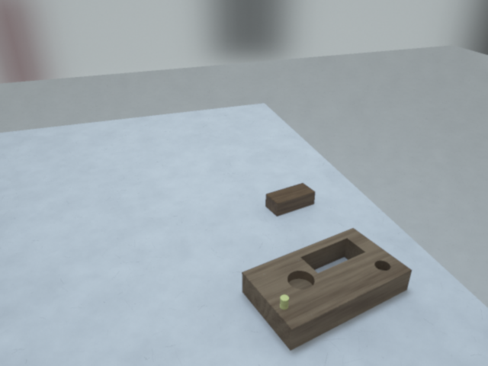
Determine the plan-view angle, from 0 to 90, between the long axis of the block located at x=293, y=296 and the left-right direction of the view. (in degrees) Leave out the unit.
30
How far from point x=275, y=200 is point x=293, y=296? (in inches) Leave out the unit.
10
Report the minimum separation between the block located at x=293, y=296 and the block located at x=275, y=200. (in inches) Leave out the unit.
5
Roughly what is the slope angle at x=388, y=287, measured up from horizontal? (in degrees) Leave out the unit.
90
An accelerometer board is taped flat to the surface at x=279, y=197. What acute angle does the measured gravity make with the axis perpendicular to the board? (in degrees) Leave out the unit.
1
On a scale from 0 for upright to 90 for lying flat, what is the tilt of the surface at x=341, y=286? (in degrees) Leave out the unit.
90
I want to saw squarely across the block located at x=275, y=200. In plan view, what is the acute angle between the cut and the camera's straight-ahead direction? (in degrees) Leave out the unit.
29
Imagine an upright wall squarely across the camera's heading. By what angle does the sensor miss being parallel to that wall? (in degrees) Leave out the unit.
30
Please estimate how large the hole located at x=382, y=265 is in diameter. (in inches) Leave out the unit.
1
